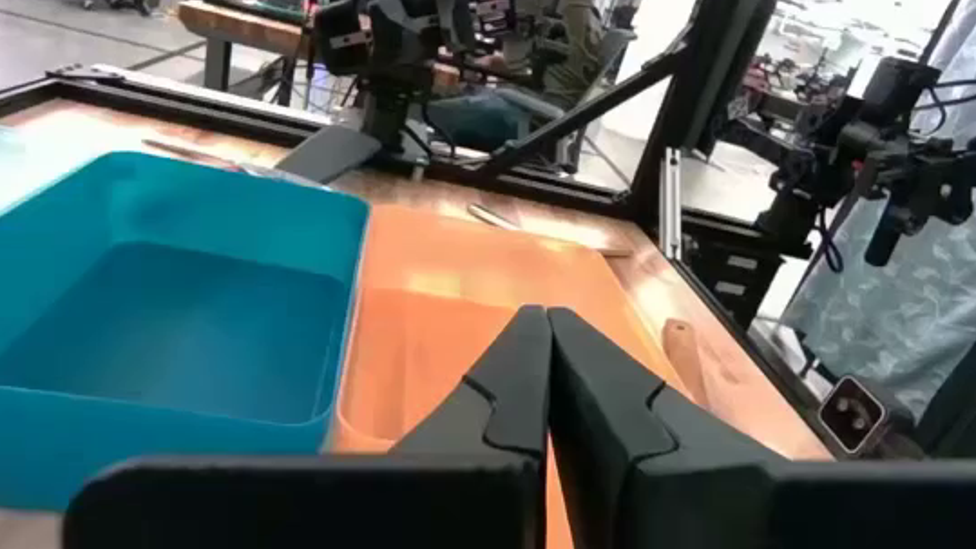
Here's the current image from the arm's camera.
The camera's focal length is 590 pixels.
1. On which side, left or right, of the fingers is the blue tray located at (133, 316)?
Left.
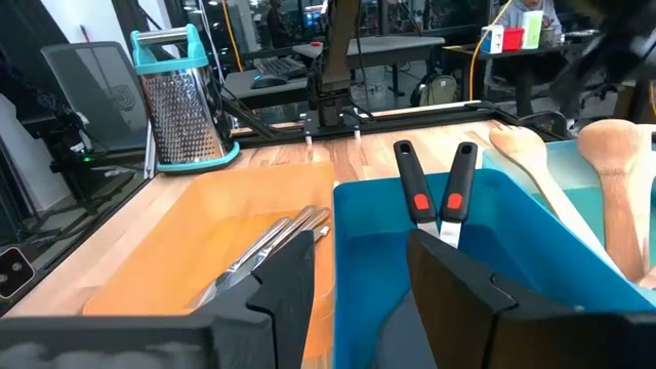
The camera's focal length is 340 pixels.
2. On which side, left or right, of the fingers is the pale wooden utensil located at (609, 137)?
Right.
